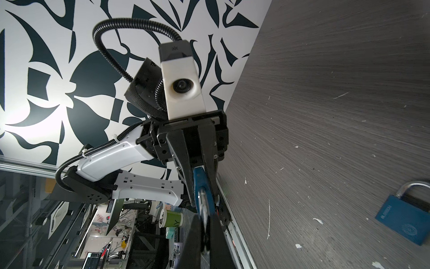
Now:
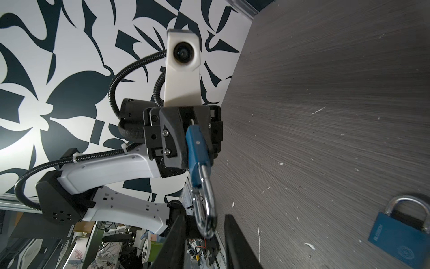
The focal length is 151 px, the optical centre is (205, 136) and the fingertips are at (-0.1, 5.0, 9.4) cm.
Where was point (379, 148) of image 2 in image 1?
[400, 136]
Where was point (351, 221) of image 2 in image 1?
[361, 201]
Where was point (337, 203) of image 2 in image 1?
[349, 185]
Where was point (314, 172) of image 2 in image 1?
[330, 156]
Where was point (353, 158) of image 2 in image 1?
[372, 144]
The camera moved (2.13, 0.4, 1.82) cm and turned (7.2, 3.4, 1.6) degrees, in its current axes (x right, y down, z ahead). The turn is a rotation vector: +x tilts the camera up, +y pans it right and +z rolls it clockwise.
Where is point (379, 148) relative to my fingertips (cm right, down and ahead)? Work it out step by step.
Match in image 1: (400, 136)
Lens distortion: small
Corrected for the turn = (400, 136) rotated by (-7.2, -3.4, -1.6) degrees = (379, 149)
Parallax in y = 149 - 148 = 1 px, too small to triangulate
Estimated depth ≈ 19.6 cm
Right of the camera = (x - centre x) × depth / focal length = (379 - 205) × 19.6 / 151 = 22.6 cm
Down from the camera = (y - centre y) × depth / focal length = (148 - 136) × 19.6 / 151 = 1.6 cm
From the fingertips = (right, down, depth) - fingertips = (22.6, 1.6, 19.6) - (-0.1, 5.0, 9.4) = (22.7, -3.4, 10.2) cm
Between the fingers? no
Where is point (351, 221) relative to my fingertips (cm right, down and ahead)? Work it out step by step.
Match in image 1: (361, 201)
Lens distortion: small
Corrected for the turn = (361, 201) rotated by (-7.2, -3.4, -1.6) degrees = (354, 216)
Parallax in y = 216 - 221 = -5 px, too small to triangulate
Estimated depth ≈ 19.9 cm
Right of the camera ≈ 19.4 cm
Down from the camera ≈ 10.5 cm
From the fingertips = (right, down, depth) - fingertips = (19.4, 10.5, 19.9) - (-0.1, 5.0, 9.4) = (19.5, 5.5, 10.5) cm
Between the fingers? no
